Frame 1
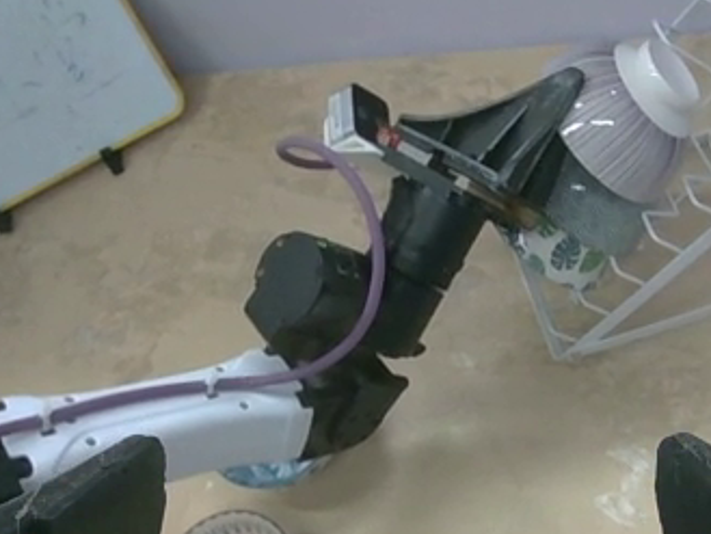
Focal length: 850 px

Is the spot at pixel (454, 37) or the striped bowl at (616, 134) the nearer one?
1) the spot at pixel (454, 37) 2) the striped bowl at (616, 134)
2
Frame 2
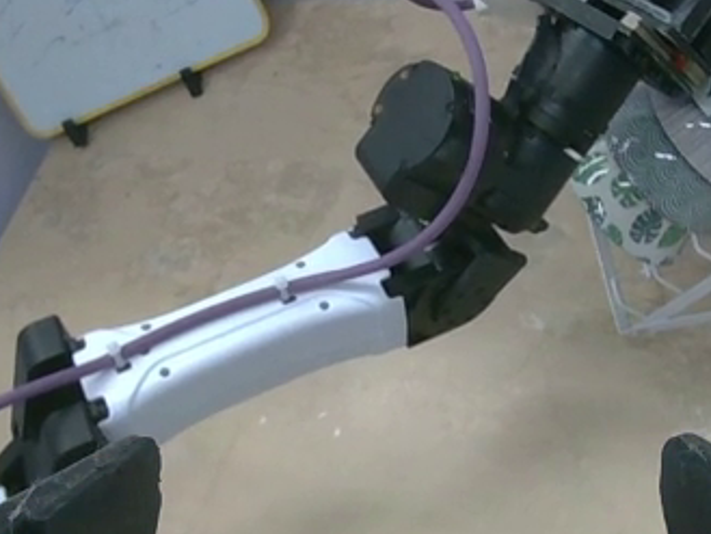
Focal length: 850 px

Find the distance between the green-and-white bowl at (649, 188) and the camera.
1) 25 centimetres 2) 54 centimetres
2
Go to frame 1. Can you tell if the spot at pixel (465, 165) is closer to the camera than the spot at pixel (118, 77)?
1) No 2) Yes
2
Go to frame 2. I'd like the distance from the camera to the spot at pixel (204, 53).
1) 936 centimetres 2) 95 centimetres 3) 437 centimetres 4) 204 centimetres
2
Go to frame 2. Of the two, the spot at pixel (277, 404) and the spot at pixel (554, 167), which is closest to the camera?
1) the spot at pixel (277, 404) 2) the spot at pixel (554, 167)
2
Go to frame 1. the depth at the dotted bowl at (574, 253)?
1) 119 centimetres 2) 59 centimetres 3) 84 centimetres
2
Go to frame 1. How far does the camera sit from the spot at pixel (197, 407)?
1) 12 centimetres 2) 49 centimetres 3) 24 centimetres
2
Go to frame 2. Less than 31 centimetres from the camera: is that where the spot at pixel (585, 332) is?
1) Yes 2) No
2
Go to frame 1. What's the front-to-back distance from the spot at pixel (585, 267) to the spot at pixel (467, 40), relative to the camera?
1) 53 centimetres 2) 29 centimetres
2
